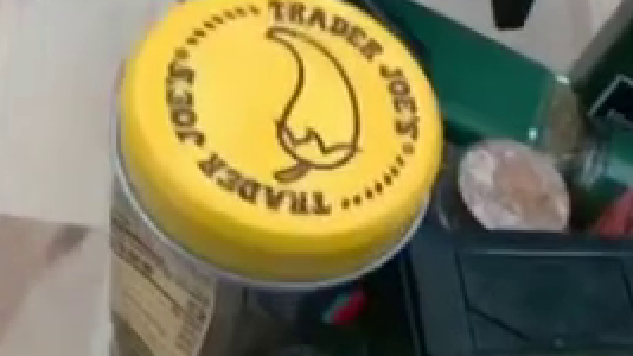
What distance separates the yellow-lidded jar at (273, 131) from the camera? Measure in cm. Roughly 12 centimetres
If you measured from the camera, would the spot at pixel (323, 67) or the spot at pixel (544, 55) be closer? The spot at pixel (323, 67)
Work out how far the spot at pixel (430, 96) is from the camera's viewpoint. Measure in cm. Roughly 12 centimetres
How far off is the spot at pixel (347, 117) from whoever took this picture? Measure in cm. Roughly 12 centimetres
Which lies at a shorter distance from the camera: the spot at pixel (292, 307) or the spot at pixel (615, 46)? The spot at pixel (292, 307)
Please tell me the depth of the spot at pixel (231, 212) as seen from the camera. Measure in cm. Roughly 11 centimetres
